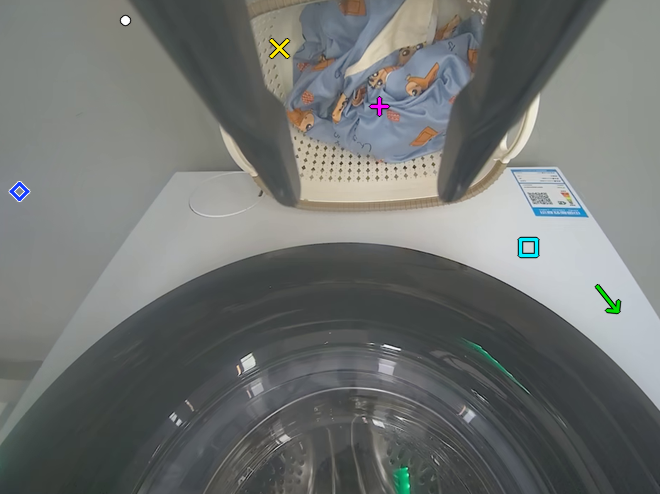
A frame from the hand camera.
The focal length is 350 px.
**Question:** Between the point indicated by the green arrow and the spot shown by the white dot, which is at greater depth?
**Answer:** The spot shown by the white dot.

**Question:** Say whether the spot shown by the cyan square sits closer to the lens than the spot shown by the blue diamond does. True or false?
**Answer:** True.

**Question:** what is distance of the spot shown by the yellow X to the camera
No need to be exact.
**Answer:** 0.42 meters.

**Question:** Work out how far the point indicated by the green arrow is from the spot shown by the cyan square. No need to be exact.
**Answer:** 0.11 meters.

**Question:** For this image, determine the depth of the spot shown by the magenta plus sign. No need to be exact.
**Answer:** 0.38 meters.

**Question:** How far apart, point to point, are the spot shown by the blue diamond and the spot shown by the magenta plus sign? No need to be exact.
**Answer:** 0.65 meters.

